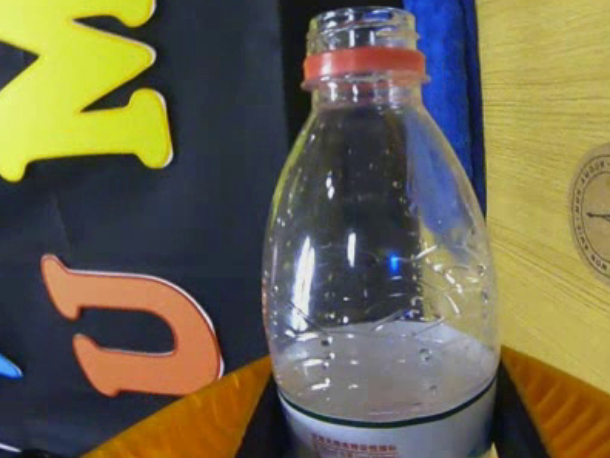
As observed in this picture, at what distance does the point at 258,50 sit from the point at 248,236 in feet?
0.874

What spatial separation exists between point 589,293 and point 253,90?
442mm

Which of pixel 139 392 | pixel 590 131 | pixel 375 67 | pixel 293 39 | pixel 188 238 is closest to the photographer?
pixel 375 67

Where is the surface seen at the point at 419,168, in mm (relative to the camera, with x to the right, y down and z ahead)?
(23, -14, 96)

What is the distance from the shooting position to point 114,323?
2.320 feet

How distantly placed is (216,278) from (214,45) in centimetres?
34.3

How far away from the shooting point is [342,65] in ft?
0.305

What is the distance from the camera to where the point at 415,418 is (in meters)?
0.097

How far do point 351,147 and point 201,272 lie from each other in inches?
23.16

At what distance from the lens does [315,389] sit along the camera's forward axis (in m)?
0.104

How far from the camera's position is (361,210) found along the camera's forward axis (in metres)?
0.096

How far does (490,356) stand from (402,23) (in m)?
0.088

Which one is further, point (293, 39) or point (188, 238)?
point (188, 238)

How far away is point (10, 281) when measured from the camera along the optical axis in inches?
27.25

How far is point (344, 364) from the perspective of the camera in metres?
0.100

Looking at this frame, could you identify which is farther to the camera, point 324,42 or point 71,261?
point 71,261

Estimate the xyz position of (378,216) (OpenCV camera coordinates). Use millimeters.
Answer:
(14, -3, 95)

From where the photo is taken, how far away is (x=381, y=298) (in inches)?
3.81

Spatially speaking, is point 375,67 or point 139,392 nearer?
point 375,67

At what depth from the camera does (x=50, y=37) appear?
1.726 ft

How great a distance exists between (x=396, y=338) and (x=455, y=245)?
0.025 m

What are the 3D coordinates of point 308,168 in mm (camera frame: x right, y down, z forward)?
(1, -14, 101)

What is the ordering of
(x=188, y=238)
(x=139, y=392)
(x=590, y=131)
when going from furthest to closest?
1. (x=139, y=392)
2. (x=188, y=238)
3. (x=590, y=131)
